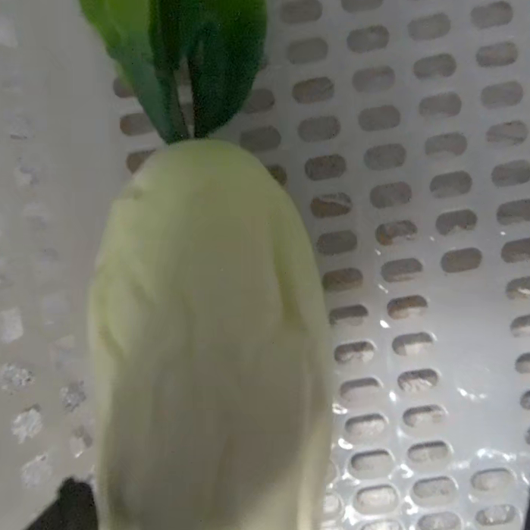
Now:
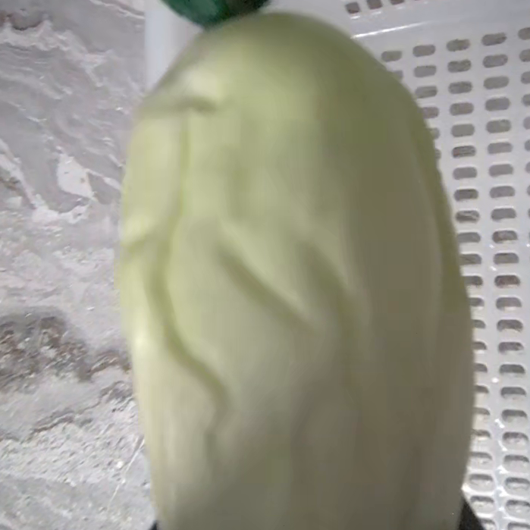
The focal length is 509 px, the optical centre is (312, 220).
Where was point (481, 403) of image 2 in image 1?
[386, 512]
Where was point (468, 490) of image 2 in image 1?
out of view
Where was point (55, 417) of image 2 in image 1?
out of view
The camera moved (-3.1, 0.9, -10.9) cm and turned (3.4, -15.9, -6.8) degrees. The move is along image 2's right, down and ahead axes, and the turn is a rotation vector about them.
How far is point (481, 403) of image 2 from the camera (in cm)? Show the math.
Match in image 1: (386, 512)
Lens distortion: small, but non-square pixels can throw off triangulation
Estimated depth ≈ 23.6 cm
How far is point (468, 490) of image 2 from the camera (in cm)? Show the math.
Match in image 1: out of view, so can't triangulate
Estimated depth ≈ 23.8 cm
